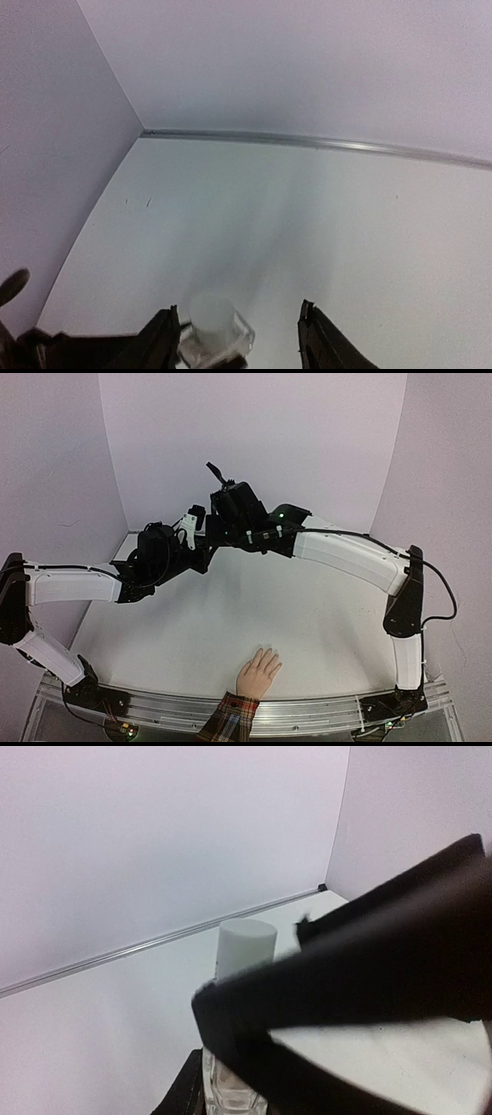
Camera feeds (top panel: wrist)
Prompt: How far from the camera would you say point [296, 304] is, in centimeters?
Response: The camera is 35.6 centimeters from point [296, 304].

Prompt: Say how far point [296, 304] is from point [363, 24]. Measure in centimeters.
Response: About 44.9 centimeters apart.

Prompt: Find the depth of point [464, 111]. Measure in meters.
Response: Around 0.372 meters.

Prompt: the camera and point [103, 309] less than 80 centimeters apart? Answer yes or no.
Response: Yes.

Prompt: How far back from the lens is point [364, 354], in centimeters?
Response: Around 28.7 centimeters.

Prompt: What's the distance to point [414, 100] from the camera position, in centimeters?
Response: Approximately 40.7 centimeters.

